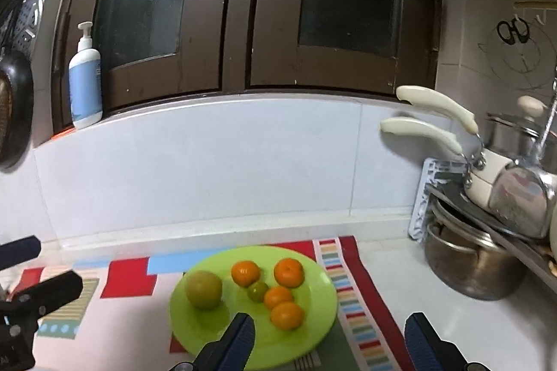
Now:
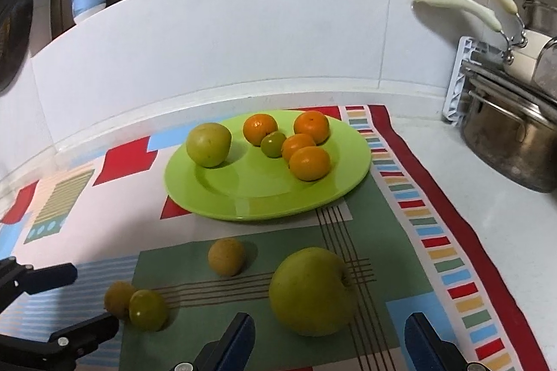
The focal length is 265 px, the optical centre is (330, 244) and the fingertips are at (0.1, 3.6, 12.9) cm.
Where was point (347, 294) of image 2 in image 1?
out of view
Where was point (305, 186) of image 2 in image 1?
[283, 336]
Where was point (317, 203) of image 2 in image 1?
[294, 356]
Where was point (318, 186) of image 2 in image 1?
[294, 336]
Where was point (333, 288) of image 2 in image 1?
out of view
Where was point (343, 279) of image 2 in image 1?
out of view
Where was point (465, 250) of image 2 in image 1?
out of view
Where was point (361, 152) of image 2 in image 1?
[329, 301]
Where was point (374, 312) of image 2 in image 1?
out of view
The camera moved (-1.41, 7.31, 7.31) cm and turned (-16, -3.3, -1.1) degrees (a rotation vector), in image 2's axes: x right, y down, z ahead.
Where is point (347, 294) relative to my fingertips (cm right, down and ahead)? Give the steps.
Same point in image 1: out of view, so can't triangulate
Estimated depth ≈ 13.2 cm
Right of the camera = (x − centre x) × depth ÷ focal length = (347 − 330) × 13.2 ÷ 265 = 0.8 cm
Down from the camera = (y − centre y) × depth ÷ focal length = (294 − 244) × 13.2 ÷ 265 = 2.5 cm
From the fingertips = (right, down, depth) − fingertips = (0.8, 2.5, 13.2) − (0.1, 3.6, 12.9) = (0.7, -1.1, 0.3) cm
Would closing now pinch that exact spot? maybe
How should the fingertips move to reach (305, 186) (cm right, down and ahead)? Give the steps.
Same point in image 1: (283, 336)
Lens distortion: too large to triangulate
Estimated depth ≈ 23.8 cm
Right of the camera = (x − centre x) × depth ÷ focal length = (305 − 330) × 23.8 ÷ 265 = -2.2 cm
Down from the camera = (y − centre y) × depth ÷ focal length = (186 − 244) × 23.8 ÷ 265 = -5.2 cm
From the fingertips = (right, down, depth) − fingertips = (-2.2, -5.2, 23.8) − (0.1, 3.6, 12.9) = (-2.3, -8.8, 10.9) cm
Would closing now pinch that exact spot? no
